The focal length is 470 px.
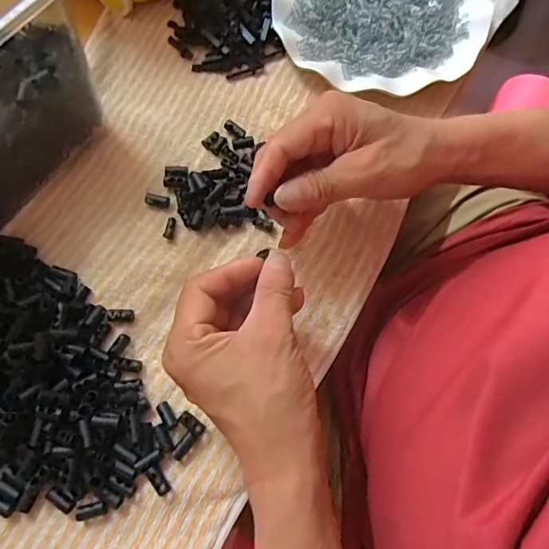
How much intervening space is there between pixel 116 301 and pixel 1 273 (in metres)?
0.087

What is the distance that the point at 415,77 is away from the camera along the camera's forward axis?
0.396m

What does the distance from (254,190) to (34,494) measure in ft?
0.788

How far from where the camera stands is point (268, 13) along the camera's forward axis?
0.425 meters

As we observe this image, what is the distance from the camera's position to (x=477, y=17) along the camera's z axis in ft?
1.345

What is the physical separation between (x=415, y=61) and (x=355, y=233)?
0.533 ft

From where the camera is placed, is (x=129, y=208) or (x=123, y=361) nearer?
(x=123, y=361)

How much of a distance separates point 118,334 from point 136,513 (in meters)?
0.119

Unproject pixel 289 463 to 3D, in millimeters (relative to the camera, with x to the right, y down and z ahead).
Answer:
(7, 95, 238)

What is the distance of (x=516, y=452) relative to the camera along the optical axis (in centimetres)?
21.2

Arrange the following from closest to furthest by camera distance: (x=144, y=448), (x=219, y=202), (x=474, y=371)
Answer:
1. (x=474, y=371)
2. (x=144, y=448)
3. (x=219, y=202)

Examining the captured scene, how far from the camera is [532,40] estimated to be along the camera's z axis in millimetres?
1066

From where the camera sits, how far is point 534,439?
8.26 inches

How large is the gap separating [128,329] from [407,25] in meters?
0.343

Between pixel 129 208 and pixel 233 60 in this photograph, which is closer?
pixel 129 208

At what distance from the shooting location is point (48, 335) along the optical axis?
32.4 cm

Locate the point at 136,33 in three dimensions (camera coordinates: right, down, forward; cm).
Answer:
(-13.0, -22.6, 44.4)

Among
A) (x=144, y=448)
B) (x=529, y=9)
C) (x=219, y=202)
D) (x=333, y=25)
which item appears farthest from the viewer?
(x=529, y=9)

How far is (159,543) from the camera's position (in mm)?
298

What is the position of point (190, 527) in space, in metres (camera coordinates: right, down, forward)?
(-0.054, 0.162, 0.303)

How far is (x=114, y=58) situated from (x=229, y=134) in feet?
0.462

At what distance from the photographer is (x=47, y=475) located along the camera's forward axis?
305mm

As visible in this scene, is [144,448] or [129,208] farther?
[129,208]
